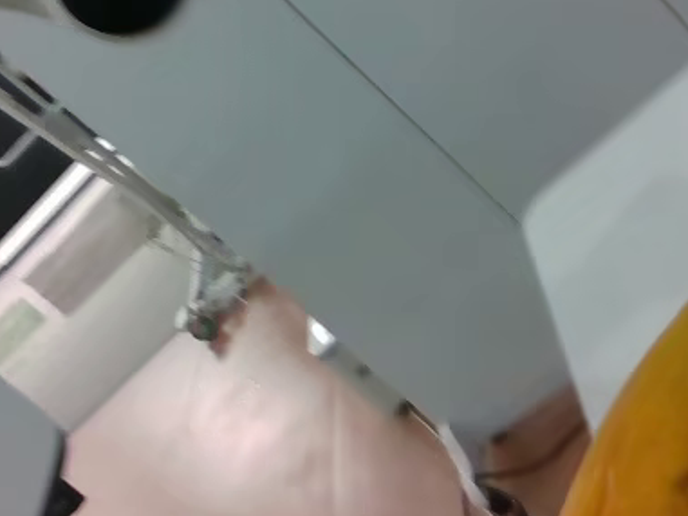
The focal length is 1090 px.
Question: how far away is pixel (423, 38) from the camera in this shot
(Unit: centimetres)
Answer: 154.8

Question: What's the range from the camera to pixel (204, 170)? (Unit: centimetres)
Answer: 169.7

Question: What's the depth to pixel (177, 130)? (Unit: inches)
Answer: 65.2

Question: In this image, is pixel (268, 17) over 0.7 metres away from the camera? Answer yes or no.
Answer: yes

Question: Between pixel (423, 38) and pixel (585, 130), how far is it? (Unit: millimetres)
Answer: 287

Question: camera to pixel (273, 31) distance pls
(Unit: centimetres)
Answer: 154.8

